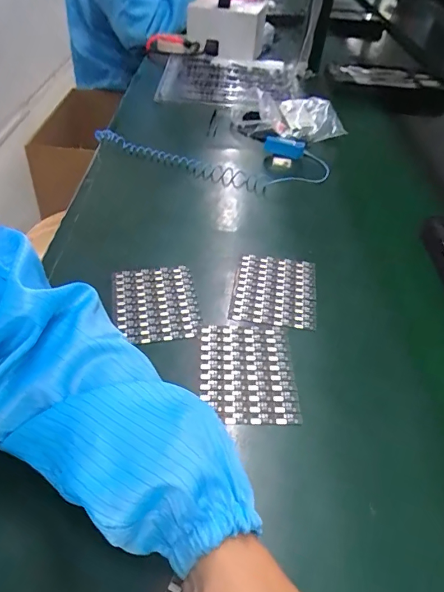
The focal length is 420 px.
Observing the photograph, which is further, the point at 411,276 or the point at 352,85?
the point at 352,85

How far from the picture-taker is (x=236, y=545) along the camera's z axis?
0.196m

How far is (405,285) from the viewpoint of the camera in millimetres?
464

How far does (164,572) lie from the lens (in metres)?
0.255

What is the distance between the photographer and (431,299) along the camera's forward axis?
1.453ft

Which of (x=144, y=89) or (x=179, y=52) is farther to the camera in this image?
(x=144, y=89)

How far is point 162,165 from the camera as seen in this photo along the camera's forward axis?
2.004ft

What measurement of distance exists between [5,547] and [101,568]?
0.065 meters

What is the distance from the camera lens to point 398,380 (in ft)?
1.259

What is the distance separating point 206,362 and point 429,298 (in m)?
0.253

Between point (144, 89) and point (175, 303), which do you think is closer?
point (175, 303)

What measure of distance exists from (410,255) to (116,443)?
0.397 meters

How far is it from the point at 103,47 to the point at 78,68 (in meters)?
0.166

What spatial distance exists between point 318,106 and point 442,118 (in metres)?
0.378

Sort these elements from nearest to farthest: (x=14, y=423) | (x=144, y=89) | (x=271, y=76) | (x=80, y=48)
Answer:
(x=14, y=423) < (x=271, y=76) < (x=144, y=89) < (x=80, y=48)

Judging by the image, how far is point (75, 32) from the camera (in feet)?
3.883

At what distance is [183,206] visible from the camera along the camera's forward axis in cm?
56.5

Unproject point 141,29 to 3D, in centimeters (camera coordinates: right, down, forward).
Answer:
(-19.7, -65.1, 103.1)

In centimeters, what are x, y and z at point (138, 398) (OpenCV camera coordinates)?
(-4.8, 5.9, 24.4)

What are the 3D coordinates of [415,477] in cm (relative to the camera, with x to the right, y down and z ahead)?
(15.4, 14.5, 33.5)

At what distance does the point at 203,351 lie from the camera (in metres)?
0.369

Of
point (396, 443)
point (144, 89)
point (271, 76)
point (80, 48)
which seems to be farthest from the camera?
point (80, 48)

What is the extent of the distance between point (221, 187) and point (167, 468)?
45.4 cm
